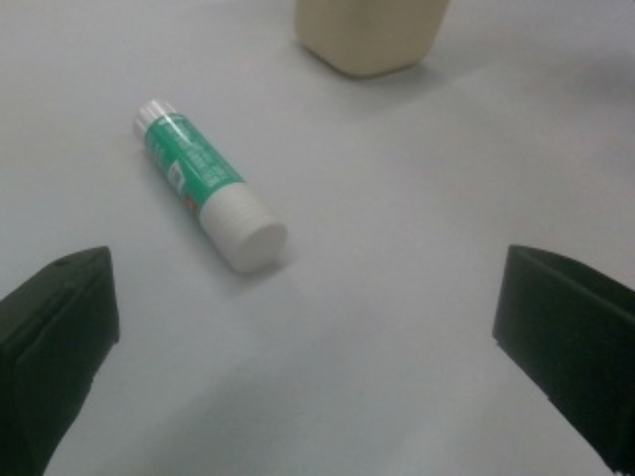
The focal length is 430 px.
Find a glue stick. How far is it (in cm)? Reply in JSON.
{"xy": [245, 231], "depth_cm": 15.8}
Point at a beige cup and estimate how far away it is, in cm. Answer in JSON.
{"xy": [370, 36], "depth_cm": 26.1}
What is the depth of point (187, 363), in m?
0.15
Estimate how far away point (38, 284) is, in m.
0.08
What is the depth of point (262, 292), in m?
0.17
